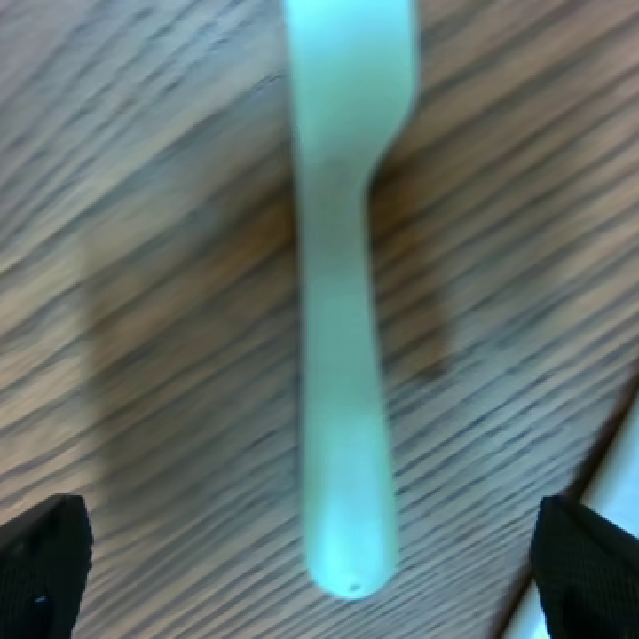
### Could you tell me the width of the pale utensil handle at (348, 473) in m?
0.017

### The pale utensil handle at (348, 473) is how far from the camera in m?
0.130

